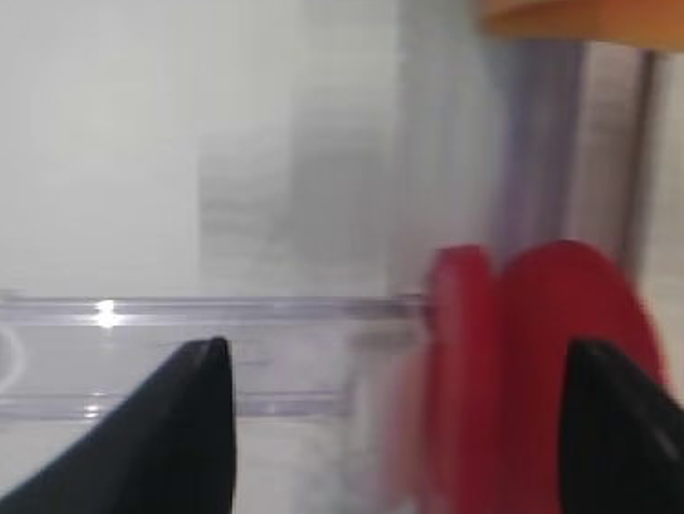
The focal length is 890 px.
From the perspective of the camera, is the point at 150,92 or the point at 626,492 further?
the point at 150,92

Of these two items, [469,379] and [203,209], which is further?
[203,209]

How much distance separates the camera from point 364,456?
26.5 centimetres

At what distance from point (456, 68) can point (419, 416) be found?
0.094m

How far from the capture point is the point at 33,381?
10.00 inches

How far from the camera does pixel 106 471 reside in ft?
0.286

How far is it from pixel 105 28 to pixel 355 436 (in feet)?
0.433

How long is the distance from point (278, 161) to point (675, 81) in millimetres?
112

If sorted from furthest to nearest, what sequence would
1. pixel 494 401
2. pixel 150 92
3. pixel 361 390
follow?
pixel 361 390
pixel 150 92
pixel 494 401

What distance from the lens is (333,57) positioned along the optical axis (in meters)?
0.236

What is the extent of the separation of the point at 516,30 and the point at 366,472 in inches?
5.24

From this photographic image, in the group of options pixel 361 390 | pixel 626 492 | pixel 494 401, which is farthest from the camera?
pixel 361 390

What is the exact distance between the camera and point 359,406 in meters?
0.261

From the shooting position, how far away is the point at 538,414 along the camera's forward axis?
19.1 cm

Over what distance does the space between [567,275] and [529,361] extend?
0.022 metres

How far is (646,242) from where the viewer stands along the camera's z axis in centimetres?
25.3

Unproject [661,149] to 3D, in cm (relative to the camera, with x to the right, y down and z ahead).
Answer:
(9.0, -3.0, 24.6)

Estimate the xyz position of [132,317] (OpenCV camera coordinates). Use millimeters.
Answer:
(-57, 16, 252)

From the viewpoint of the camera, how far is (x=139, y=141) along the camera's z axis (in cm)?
24.0

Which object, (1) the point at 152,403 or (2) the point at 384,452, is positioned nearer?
(1) the point at 152,403

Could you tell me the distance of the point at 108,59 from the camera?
23.4cm

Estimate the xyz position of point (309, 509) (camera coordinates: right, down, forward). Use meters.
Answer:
(-0.009, 0.072, 0.268)

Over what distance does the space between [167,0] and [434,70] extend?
7.3 centimetres
